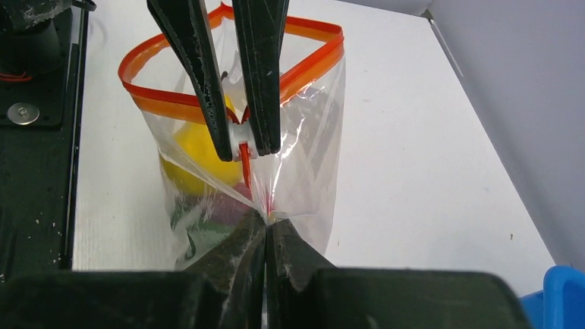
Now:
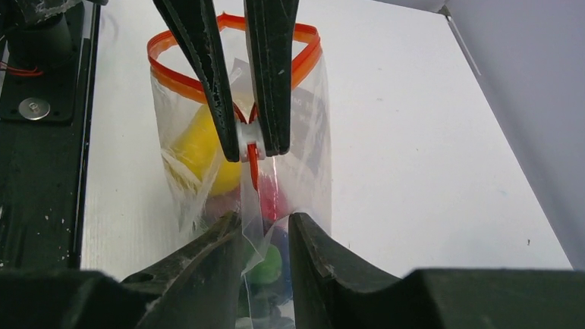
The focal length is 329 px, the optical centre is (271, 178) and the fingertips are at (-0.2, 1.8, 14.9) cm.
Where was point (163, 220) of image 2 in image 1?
[154, 221]
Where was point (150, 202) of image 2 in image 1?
[141, 204]
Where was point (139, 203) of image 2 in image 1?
[130, 205]
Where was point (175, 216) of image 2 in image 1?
[168, 217]
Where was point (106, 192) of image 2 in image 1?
[97, 195]
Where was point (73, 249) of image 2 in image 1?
[64, 252]
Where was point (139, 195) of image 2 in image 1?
[130, 198]
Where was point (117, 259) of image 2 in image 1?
[109, 261]
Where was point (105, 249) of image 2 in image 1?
[97, 252]
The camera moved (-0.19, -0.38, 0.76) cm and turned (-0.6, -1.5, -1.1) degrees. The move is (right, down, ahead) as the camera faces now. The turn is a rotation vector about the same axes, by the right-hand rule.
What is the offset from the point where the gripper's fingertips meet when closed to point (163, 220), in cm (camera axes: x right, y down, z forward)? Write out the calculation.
In image 1: (154, 221)
Lens distortion: small
Corrected for the turn = (154, 221) rotated by (0.6, 1.5, 1.1) degrees = (163, 215)
Shift in y = 215 − 220 = -5 px, too small to triangulate
Depth ≈ 35.6 cm
Right of the camera = (x − centre x) × depth ÷ focal length = (163 − 271) × 35.6 ÷ 329 = -11.7 cm
Down from the camera = (y − centre y) × depth ÷ focal length = (220 − 178) × 35.6 ÷ 329 = 4.5 cm
From the fingertips = (right, down, depth) − fingertips = (-11.7, 4.5, 35.6) − (-0.2, 1.8, 14.9) = (-11.5, 2.7, 20.7) cm
Would the fingertips close on that exact spot? no
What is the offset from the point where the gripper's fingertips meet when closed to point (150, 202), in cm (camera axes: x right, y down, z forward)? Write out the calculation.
In image 1: (141, 204)
Lens distortion: small
Corrected for the turn = (141, 204) rotated by (0.6, 1.5, 1.1) degrees = (151, 198)
Shift in y = 198 − 202 = -4 px, too small to triangulate
Depth ≈ 36.0 cm
Right of the camera = (x − centre x) × depth ÷ focal length = (150 − 271) × 36.0 ÷ 329 = -13.2 cm
Down from the camera = (y − centre y) × depth ÷ focal length = (202 − 178) × 36.0 ÷ 329 = 2.6 cm
From the fingertips = (right, down, depth) − fingertips = (-13.2, 2.6, 36.0) − (-0.2, 1.8, 14.9) = (-13.0, 0.8, 21.1) cm
Would the fingertips close on that exact spot? no
